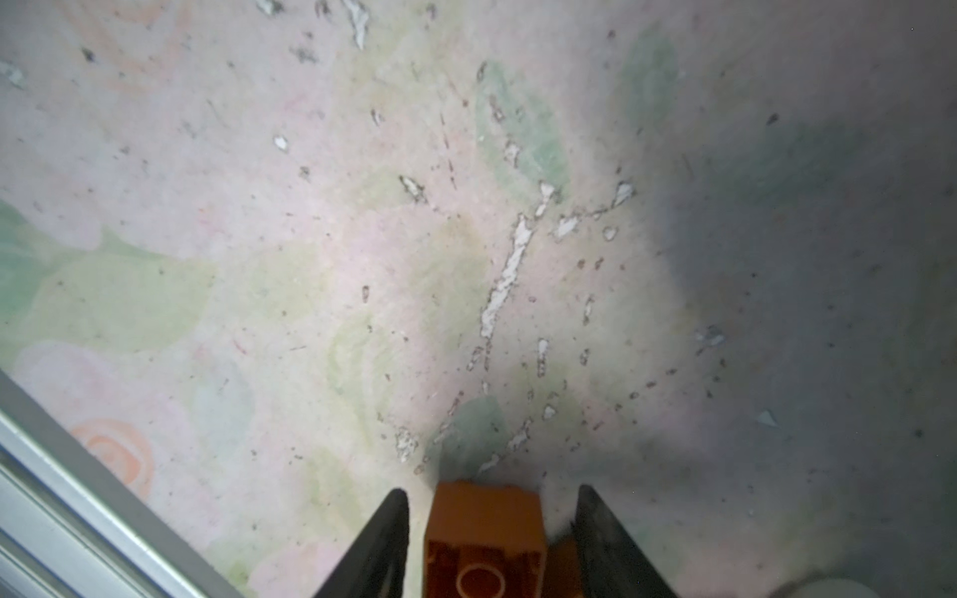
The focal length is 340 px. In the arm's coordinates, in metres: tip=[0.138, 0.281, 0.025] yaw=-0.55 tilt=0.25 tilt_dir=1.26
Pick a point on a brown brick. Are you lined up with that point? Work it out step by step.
Brown brick: pixel (484, 528)
Where the gripper would land: (482, 506)
Error right in the image ~ 0.001 m
Error up in the image ~ -0.002 m
Image right, in the arm's axes = (cos(yaw), sin(yaw)) = (cos(-0.55), sin(-0.55)) = (0.853, -0.523)
Image up, in the arm's axes = (-sin(yaw), cos(yaw)) = (0.523, 0.853)
Move = error right * image right + error up * image up = 0.001 * (0.853, -0.523) + (-0.002) * (0.523, 0.853) = (0.000, -0.002) m
Target = tip + move = (0.138, 0.281) + (0.000, -0.002) = (0.138, 0.279) m
Distance to move = sqrt(0.000**2 + (-0.002)**2) = 0.002 m
Lined up (within 0.02 m)? 0.002 < 0.02, so yes
